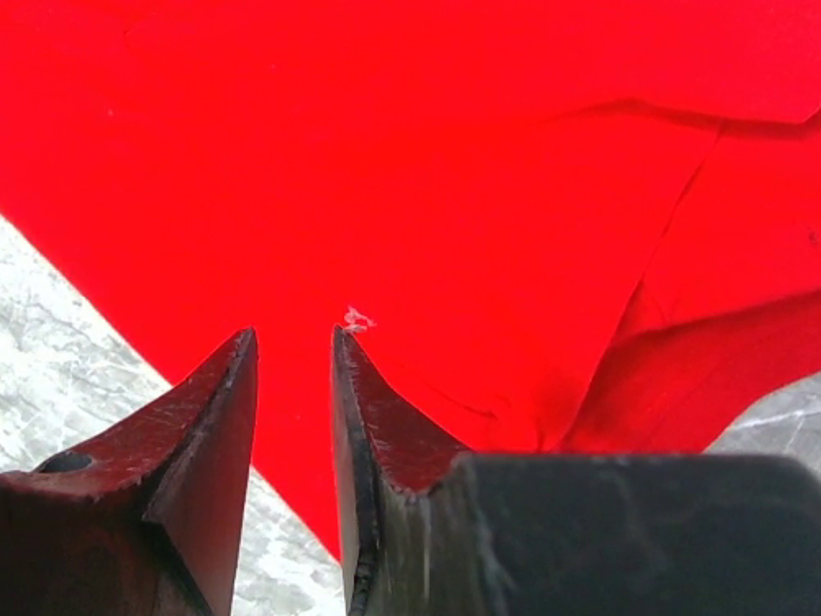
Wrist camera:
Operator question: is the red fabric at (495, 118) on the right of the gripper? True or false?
true
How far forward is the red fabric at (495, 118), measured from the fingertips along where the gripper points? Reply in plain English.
The forward offset of the red fabric at (495, 118) from the gripper's fingertips along the gripper's pointing direction is 0.088 metres.
